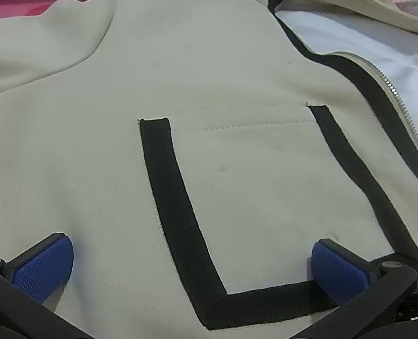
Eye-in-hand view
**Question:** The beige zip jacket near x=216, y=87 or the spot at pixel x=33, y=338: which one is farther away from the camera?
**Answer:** the beige zip jacket near x=216, y=87

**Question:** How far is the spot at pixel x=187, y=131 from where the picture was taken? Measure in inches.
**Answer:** approximately 7.9 in

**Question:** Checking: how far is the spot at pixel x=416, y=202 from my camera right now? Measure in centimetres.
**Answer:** approximately 18.7 cm

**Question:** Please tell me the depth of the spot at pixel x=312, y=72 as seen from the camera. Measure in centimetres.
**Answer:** approximately 27.1 cm

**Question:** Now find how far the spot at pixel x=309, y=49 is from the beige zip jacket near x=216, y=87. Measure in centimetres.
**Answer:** approximately 13.7 cm

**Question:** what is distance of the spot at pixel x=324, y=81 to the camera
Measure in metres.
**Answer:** approximately 0.258 m

